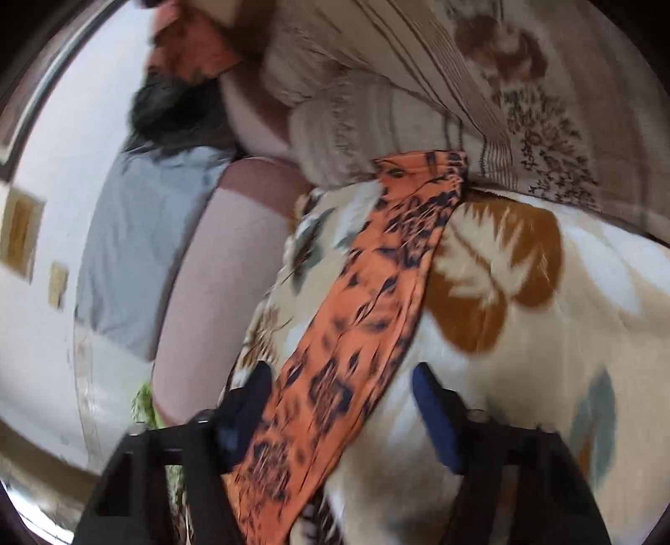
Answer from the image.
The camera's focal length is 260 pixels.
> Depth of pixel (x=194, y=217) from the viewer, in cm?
61 centimetres
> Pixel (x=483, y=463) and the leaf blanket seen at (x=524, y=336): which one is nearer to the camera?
pixel (x=483, y=463)
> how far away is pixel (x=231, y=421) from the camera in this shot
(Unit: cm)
7 centimetres
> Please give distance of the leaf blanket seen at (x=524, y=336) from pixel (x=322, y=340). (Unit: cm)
18 centimetres
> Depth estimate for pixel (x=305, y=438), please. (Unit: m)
0.21 metres
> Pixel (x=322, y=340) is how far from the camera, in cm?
24 centimetres
